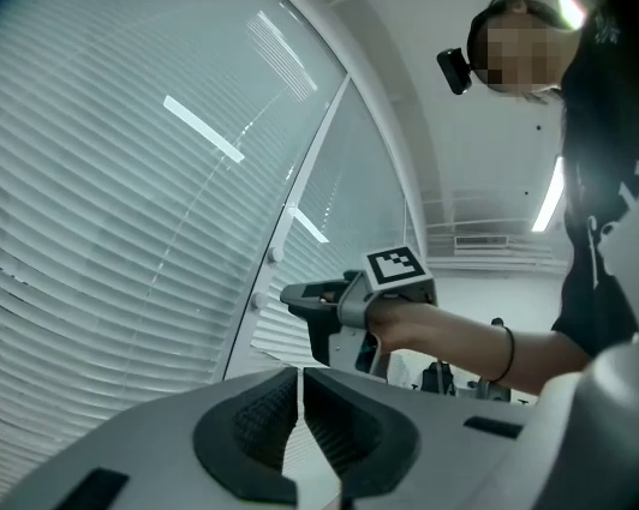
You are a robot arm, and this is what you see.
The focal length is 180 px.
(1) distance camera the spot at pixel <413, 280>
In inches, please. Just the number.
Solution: 6.7
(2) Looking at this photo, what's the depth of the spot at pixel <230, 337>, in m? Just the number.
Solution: 0.296
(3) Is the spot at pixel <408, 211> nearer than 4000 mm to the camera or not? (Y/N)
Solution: Y
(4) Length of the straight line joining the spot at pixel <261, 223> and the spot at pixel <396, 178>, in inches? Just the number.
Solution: 63.0
